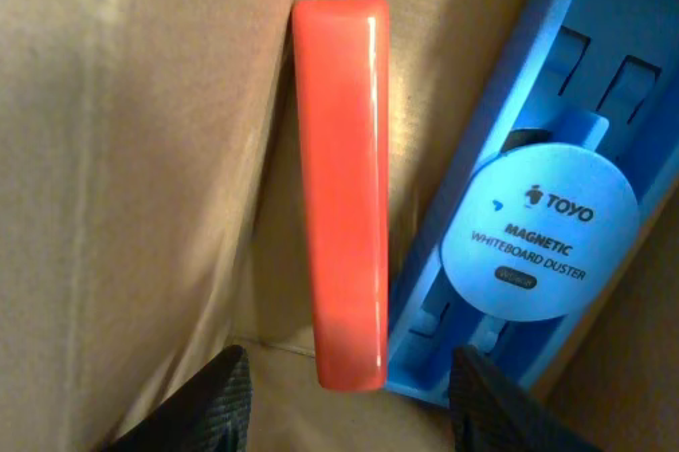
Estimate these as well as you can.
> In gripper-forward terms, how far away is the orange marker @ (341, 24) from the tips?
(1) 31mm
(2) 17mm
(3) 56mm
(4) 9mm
(1)
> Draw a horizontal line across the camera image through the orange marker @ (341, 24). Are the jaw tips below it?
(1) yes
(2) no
(1)
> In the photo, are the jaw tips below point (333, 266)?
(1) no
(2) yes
(2)
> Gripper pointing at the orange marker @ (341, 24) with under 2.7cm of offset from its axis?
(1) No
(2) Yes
(1)
